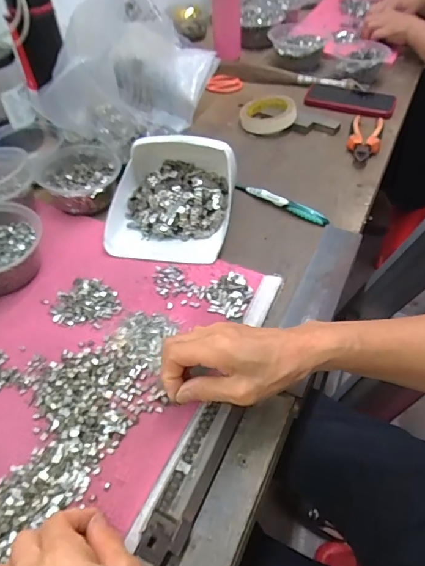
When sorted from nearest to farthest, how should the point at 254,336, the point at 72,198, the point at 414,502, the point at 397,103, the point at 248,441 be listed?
the point at 254,336 < the point at 248,441 < the point at 414,502 < the point at 72,198 < the point at 397,103

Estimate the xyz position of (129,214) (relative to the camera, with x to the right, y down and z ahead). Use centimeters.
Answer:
(-11.1, -9.2, 56.5)

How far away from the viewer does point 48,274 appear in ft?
1.677

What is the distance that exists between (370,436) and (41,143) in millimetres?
680

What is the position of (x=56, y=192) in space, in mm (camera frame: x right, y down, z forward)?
(-202, -118, 550)

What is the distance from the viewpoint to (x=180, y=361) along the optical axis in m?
0.350

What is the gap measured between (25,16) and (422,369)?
2.132ft

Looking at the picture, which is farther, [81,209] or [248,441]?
[81,209]

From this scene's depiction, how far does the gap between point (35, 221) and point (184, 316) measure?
0.701ft

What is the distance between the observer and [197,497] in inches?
13.69

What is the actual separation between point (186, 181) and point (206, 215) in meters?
0.061

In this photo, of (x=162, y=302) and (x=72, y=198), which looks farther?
(x=72, y=198)

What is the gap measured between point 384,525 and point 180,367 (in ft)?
1.035

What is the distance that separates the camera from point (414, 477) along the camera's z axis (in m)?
0.471

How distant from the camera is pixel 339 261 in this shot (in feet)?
1.685

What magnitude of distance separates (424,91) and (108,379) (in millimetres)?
1052

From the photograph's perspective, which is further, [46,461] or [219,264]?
[219,264]

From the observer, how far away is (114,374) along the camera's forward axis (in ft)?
1.374

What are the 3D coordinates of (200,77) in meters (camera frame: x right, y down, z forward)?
(-0.022, -0.373, 0.744)

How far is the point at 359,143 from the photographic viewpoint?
0.655 meters

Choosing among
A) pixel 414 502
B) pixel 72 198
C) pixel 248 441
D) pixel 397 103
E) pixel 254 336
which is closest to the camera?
pixel 254 336

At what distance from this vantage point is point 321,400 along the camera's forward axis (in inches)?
20.57

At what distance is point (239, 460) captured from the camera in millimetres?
379
